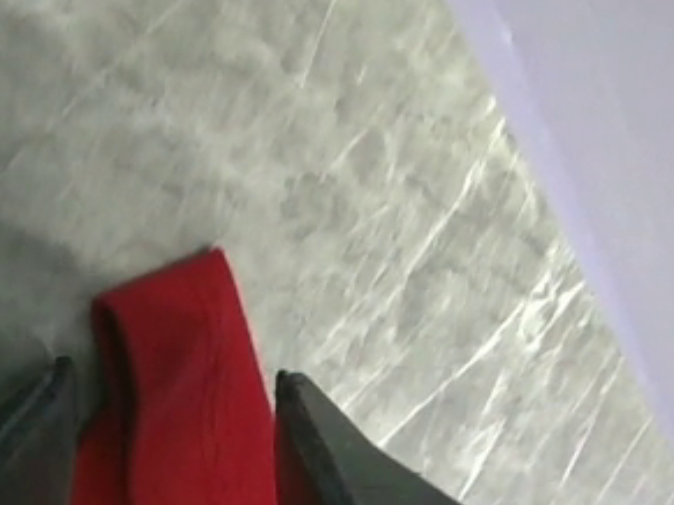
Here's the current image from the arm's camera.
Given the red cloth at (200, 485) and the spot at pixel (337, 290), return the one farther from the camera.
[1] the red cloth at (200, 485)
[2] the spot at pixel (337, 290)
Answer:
2
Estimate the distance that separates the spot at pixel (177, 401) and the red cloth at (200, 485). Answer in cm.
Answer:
2.0 centimetres
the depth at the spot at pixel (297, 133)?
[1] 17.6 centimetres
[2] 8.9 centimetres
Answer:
1
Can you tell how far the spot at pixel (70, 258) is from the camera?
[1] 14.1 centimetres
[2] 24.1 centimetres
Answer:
1
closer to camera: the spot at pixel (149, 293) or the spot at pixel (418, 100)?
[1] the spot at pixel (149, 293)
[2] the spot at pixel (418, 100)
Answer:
1
